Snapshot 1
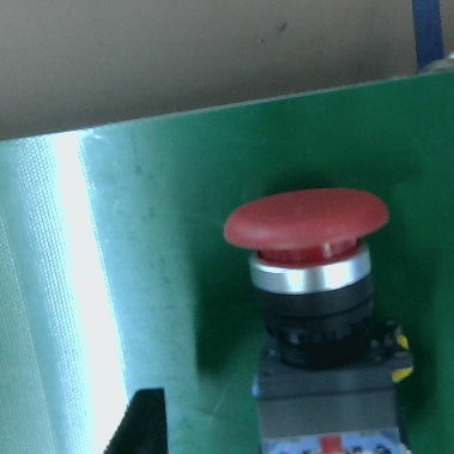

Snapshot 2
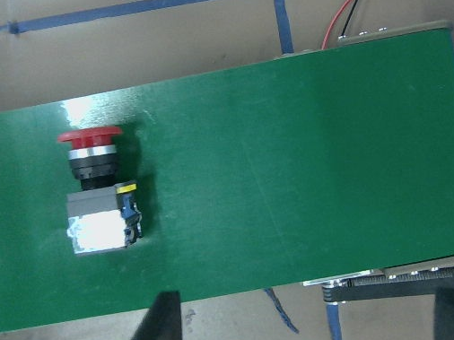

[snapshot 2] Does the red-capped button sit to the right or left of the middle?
Left.
